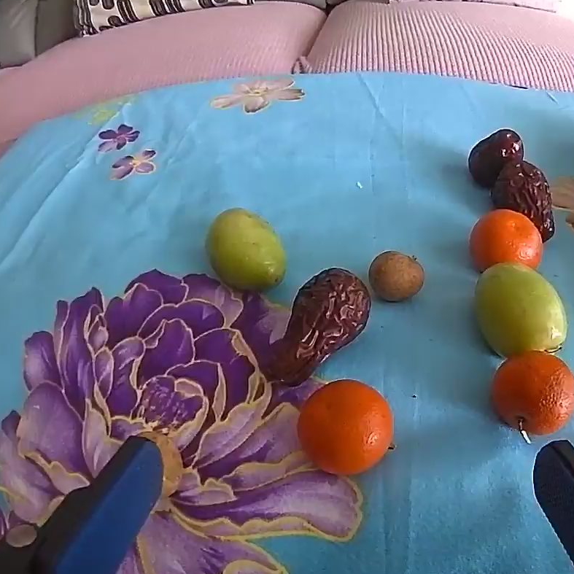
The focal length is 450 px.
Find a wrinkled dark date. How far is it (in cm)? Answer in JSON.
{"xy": [330, 306], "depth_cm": 18.3}
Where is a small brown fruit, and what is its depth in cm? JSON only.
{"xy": [395, 273], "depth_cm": 20.7}
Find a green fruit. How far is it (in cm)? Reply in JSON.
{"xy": [521, 316], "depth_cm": 17.8}
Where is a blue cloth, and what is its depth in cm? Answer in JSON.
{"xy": [63, 319], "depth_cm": 21.2}
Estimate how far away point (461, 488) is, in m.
0.157
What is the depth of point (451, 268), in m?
0.233
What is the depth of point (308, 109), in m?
0.360
